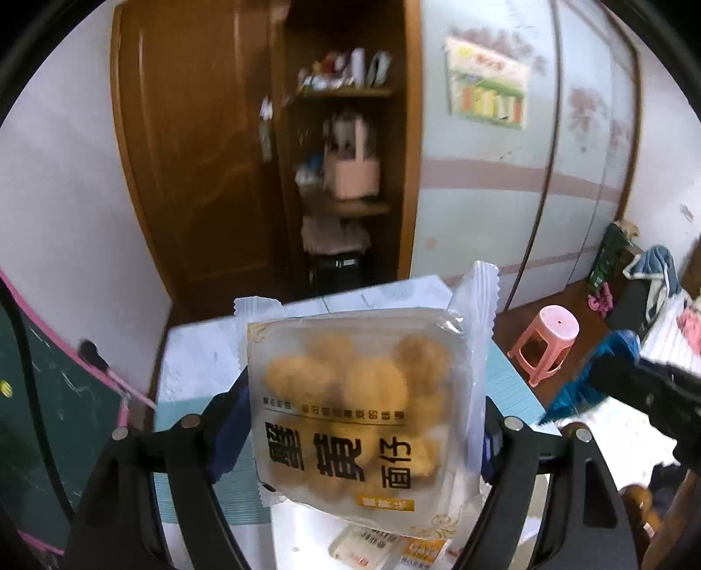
[INFO] the open wooden cupboard located at 342,176 depth: 86.5 centimeters
[INFO] estimated depth of the spot at 542,236: 113.4 centimeters
[INFO] the spot at 288,179 vs the spot at 263,423 closest: the spot at 263,423
[INFO] direct distance the spot at 243,212–the open wooden cupboard located at 342,176: 68.0 centimeters
[INFO] closer to viewer the spot at 243,212 vs the spot at 389,243: the spot at 389,243
